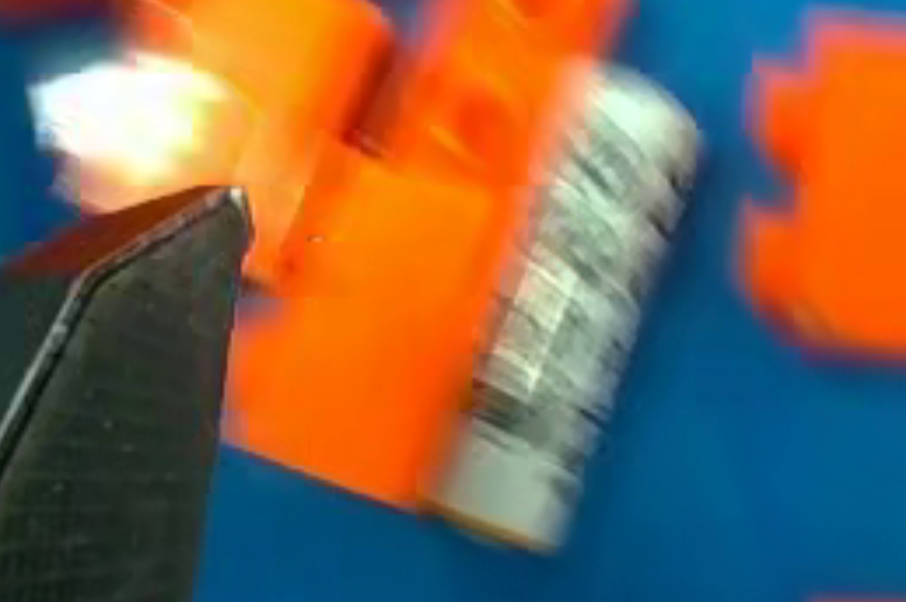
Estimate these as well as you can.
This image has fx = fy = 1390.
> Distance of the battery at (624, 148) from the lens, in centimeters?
About 13.5 centimeters.
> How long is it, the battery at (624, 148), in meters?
About 0.046 meters.
